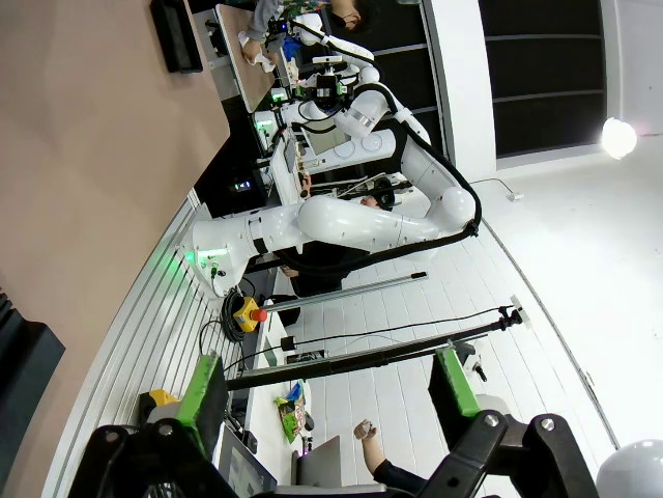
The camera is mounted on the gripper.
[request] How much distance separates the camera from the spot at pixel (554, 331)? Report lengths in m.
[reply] 2.500 m.
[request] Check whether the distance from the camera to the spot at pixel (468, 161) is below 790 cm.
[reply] Yes.
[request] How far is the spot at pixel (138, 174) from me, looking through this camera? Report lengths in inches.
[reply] 19.1 in.
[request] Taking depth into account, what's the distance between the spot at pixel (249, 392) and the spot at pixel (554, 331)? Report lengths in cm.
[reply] 251.6 cm.
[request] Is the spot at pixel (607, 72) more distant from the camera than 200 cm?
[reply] Yes.
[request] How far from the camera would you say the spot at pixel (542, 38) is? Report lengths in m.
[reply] 3.843 m.
